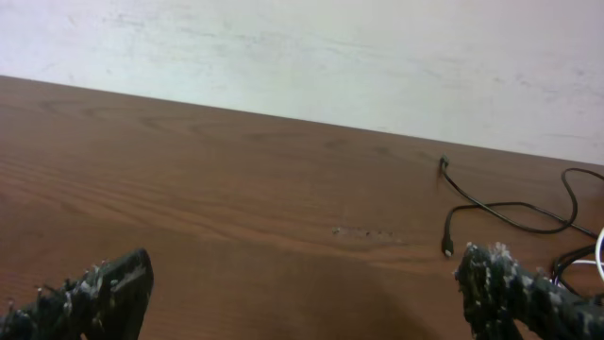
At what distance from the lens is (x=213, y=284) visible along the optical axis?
28.0cm

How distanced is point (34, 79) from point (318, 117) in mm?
618

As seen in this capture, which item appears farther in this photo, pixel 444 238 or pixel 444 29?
pixel 444 29

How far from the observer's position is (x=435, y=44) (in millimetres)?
523

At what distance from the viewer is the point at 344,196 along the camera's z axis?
1.364 ft

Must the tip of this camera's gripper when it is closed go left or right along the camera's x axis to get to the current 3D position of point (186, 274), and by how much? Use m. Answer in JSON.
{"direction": "left", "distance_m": 0.106}

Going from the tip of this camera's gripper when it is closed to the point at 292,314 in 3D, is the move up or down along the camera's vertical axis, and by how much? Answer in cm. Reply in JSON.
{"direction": "down", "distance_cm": 9.1}

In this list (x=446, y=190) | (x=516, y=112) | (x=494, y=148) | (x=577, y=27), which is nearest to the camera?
(x=446, y=190)

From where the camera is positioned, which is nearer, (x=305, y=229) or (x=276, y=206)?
(x=305, y=229)

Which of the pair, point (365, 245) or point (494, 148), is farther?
point (494, 148)

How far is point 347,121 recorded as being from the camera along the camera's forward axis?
613mm

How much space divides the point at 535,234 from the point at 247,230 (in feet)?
1.193

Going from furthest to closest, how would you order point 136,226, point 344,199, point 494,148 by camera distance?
point 494,148 → point 344,199 → point 136,226

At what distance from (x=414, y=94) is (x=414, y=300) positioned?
40.1 centimetres

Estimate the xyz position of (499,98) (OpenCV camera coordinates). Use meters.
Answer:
(0.366, -0.128, 0.554)

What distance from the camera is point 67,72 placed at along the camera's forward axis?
2.085 feet

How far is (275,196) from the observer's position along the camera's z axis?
0.400 metres

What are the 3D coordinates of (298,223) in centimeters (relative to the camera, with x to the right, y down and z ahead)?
(0.0, 6.4, 36.2)

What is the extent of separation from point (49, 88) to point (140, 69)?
0.202m

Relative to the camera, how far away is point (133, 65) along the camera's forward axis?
0.610 m

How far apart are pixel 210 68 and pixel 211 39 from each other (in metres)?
0.054

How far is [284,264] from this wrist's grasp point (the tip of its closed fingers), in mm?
223

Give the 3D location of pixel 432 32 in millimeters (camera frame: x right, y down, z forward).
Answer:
(226, -230, 515)

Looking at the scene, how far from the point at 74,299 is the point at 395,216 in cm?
37.0

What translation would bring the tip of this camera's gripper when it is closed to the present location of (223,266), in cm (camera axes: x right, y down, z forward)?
(-7.4, 6.1, 20.3)

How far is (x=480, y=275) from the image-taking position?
0.084 meters

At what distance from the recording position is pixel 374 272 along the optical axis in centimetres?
31.1
